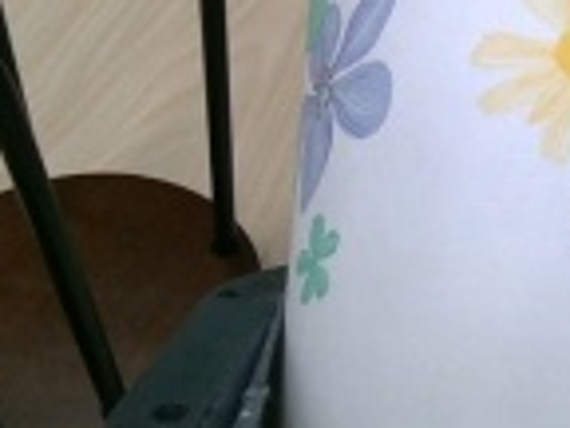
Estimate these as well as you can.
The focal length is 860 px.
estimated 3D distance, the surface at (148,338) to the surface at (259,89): 14cm.
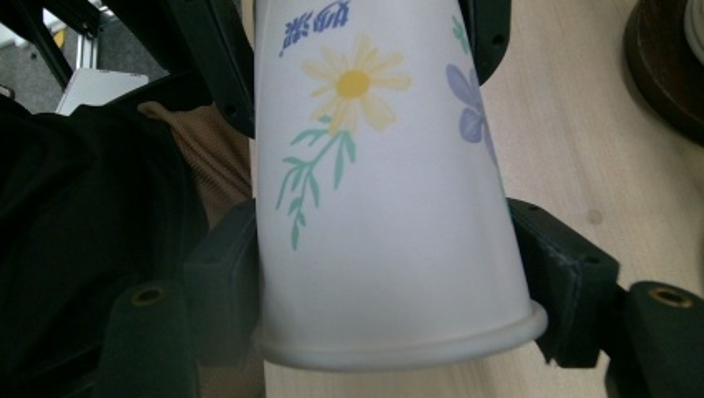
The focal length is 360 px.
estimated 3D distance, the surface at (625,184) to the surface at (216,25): 16cm.
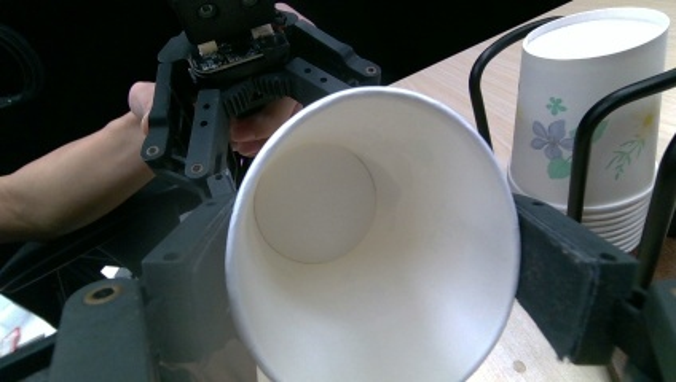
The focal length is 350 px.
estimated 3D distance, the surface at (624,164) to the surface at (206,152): 19cm.
